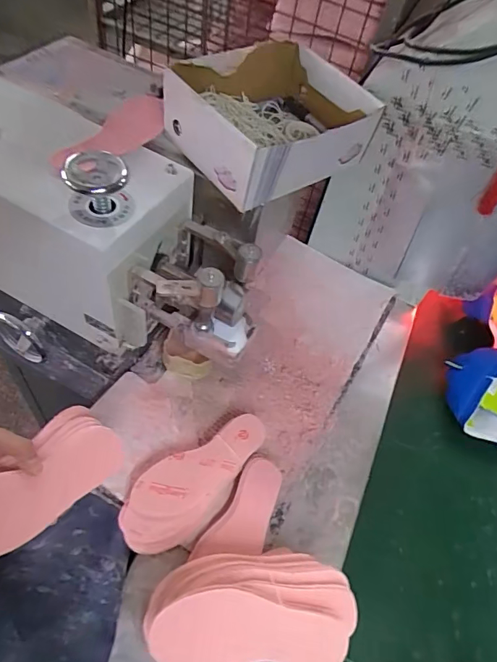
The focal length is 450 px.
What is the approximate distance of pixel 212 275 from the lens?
511mm

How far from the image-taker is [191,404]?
670mm

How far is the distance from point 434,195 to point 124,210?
18.74 inches

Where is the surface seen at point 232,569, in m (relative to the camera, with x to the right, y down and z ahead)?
(-0.017, 0.253, 0.479)

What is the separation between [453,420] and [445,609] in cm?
28.9

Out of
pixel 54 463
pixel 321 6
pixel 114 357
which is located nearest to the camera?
pixel 54 463

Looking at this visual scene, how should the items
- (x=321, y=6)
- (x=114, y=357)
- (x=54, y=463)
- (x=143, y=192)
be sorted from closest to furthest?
1. (x=54, y=463)
2. (x=143, y=192)
3. (x=114, y=357)
4. (x=321, y=6)

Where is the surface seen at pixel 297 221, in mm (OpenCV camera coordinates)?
(119, -265, 1088)

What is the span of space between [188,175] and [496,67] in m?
0.395

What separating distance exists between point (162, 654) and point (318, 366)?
44.7 centimetres

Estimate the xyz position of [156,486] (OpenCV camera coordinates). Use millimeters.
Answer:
(-113, 192, 555)

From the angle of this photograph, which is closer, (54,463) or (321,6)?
(54,463)

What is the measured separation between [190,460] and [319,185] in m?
0.676

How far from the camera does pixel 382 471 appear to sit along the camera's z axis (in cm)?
68.0

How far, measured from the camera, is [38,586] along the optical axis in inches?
19.68

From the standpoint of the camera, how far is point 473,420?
72.5cm

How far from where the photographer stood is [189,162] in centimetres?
57.6

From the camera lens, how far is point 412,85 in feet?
1.977

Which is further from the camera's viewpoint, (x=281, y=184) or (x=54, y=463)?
(x=281, y=184)

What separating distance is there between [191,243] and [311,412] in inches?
12.21

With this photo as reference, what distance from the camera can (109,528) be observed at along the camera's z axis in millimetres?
589

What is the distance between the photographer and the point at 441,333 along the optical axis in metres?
0.891
